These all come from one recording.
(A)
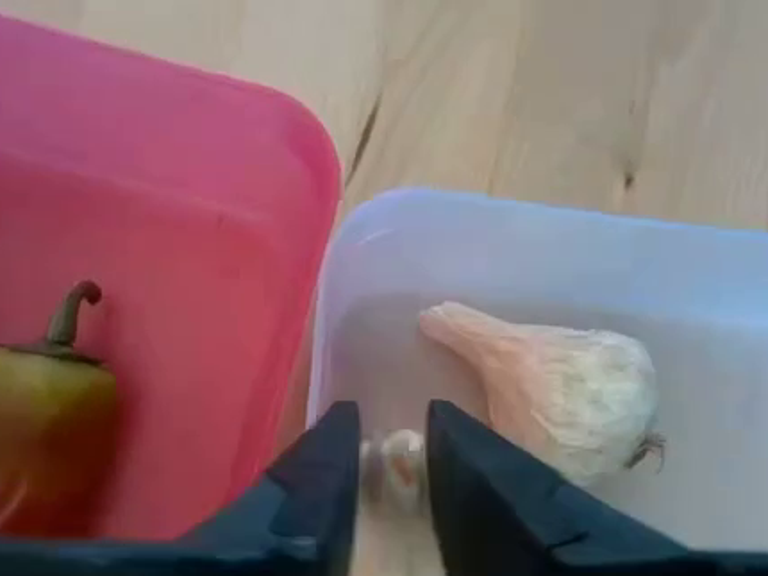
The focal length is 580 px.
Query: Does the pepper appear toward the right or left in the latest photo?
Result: left
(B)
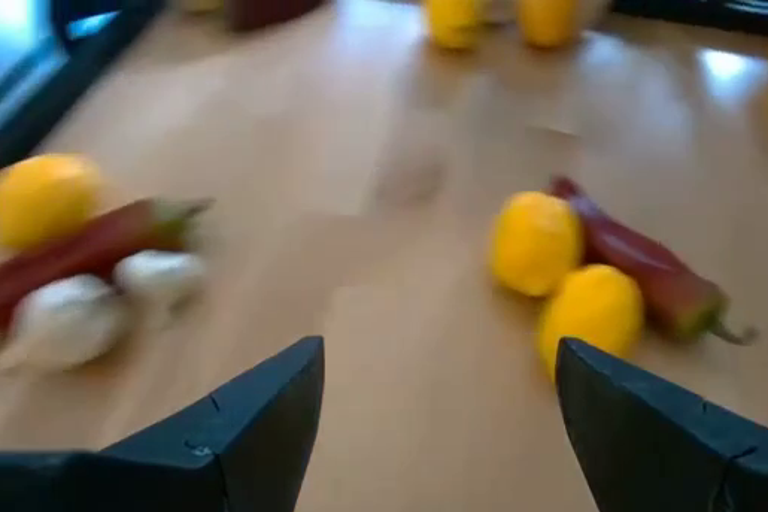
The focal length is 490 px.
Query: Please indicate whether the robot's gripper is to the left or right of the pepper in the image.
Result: left
